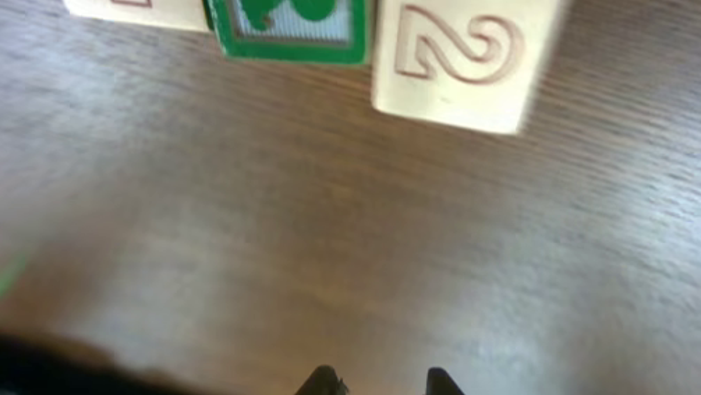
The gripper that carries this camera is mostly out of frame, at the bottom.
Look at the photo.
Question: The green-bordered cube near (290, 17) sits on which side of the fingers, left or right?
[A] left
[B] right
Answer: A

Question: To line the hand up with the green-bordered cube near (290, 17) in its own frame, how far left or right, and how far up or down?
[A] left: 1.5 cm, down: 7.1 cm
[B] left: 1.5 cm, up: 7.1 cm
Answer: B

